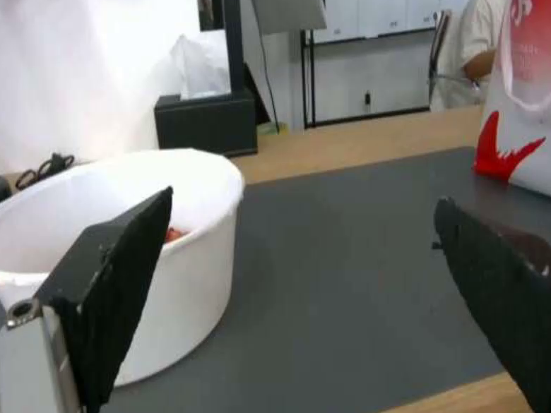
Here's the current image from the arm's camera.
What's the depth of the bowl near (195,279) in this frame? 10.4 inches
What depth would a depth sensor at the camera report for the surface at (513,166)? 19.1 inches
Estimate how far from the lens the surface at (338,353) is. 11.0 inches
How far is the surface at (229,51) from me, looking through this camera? 36.0 inches
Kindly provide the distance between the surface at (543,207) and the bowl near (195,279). 18.2 inches
